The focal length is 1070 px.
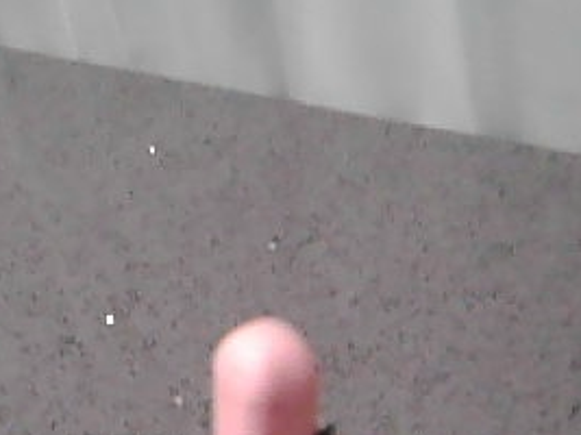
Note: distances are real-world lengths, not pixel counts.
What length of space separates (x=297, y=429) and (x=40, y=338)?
1.529ft

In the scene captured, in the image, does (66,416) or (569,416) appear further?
(66,416)

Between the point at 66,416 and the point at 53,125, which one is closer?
the point at 66,416

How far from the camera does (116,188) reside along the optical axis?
0.646 meters

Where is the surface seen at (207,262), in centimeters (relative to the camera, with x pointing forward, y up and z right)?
(57.3, -2.4, -4.4)

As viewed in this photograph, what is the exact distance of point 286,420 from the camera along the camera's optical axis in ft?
0.304

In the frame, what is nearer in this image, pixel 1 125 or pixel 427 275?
pixel 427 275

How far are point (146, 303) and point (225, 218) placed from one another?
0.079m

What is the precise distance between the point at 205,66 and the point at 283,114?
0.249 feet

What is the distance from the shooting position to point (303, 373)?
93 millimetres

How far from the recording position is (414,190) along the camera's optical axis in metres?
0.604

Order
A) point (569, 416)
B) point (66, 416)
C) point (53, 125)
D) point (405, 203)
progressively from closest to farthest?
point (569, 416), point (66, 416), point (405, 203), point (53, 125)

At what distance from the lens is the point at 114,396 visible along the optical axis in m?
0.497

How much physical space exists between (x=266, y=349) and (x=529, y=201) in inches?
20.03

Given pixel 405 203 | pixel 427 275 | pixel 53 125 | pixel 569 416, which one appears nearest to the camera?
pixel 569 416

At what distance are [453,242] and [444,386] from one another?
0.347ft

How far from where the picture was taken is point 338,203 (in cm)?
60.4

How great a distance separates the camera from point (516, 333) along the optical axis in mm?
499

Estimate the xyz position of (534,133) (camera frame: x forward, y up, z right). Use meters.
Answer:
(0.627, 0.048, 0.140)

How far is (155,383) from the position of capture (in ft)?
1.642

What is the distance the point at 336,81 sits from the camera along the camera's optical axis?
2.252 feet

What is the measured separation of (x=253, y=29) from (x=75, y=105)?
0.142 m

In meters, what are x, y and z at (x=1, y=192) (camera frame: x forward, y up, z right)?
(0.659, 0.016, -0.180)
